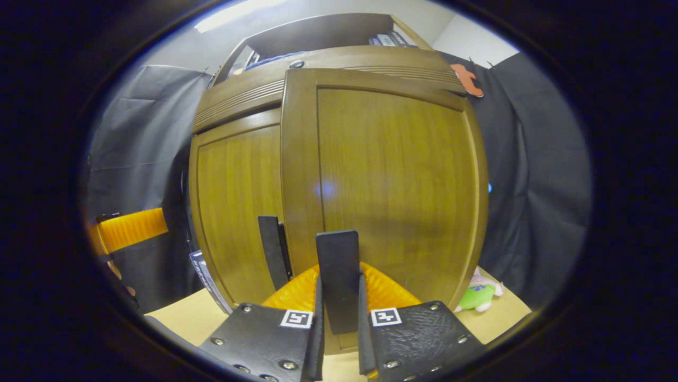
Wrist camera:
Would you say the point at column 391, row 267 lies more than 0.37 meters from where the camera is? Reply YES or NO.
NO
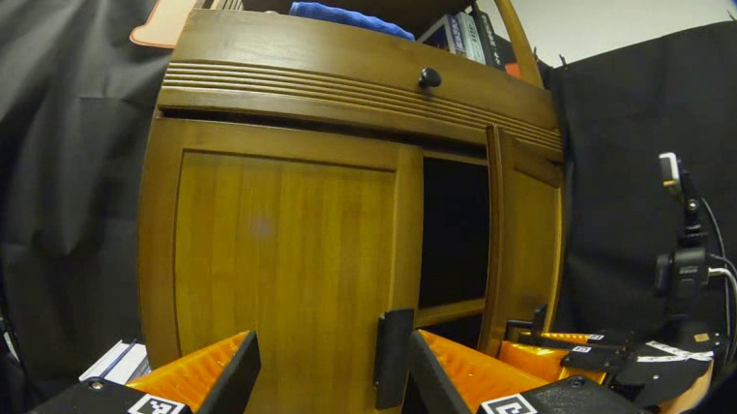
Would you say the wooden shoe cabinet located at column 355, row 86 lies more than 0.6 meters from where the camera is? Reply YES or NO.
NO
